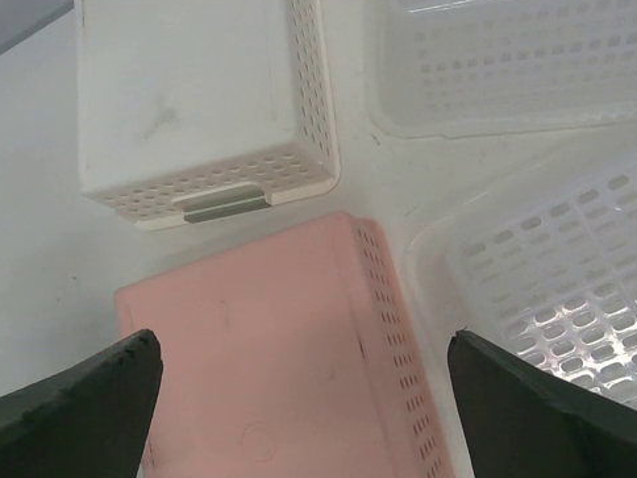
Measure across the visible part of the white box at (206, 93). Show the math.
True size ≈ 20.7 cm
Edges: (78, 96), (329, 91)
Size in pixels = √((329 − 78)² + (96 − 91)²) = 251 px
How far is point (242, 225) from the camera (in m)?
0.447
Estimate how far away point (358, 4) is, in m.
0.437
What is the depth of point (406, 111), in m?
0.389
